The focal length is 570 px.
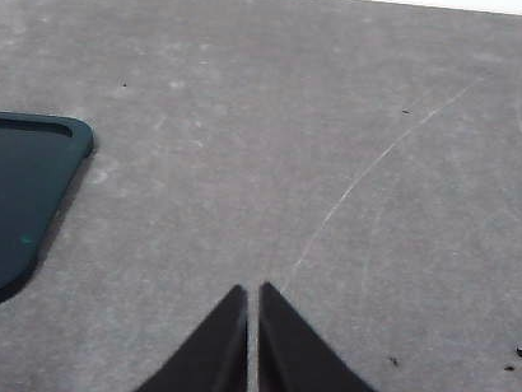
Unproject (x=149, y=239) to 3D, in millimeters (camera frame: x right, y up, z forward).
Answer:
(-60, -23, 307)

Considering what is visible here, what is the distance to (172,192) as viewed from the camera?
0.34 meters

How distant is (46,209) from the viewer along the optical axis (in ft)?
1.01

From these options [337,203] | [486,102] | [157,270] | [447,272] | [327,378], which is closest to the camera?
[327,378]

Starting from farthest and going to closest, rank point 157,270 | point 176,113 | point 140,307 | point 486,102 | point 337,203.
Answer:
1. point 486,102
2. point 176,113
3. point 337,203
4. point 157,270
5. point 140,307

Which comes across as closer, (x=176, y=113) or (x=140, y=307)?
(x=140, y=307)

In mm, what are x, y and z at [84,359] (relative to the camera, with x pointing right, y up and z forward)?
(-74, -68, 244)

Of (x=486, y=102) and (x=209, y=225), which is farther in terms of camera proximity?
(x=486, y=102)

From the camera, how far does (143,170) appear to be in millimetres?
358

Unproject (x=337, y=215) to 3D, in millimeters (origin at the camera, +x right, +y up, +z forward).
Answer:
(45, -12, 342)

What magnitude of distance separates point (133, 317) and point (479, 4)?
0.61 metres

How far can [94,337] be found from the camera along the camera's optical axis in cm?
25.3

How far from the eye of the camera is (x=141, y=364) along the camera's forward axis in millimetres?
244

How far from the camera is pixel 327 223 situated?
0.34 metres

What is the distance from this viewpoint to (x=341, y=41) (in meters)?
0.58

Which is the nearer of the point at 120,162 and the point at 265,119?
the point at 120,162

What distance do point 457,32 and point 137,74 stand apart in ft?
1.21

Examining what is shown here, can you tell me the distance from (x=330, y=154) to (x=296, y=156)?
2.5cm

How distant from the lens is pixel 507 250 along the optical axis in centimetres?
33.4

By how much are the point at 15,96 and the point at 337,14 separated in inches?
14.80

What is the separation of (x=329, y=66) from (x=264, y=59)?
60 mm

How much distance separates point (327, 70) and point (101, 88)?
7.90 inches

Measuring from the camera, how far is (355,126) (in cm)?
43.4
